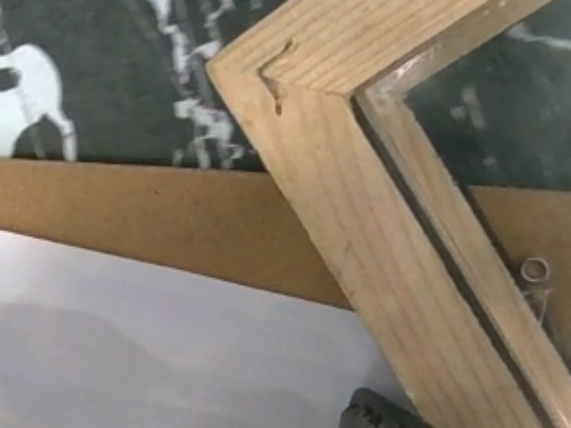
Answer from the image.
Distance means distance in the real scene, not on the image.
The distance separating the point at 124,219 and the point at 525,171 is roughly 70 millimeters.
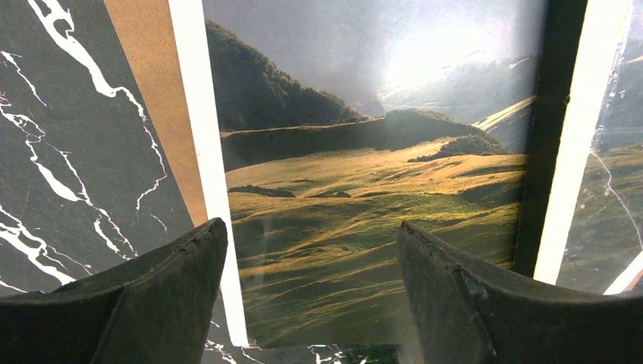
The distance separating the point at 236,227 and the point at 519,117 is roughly 164 millimeters.
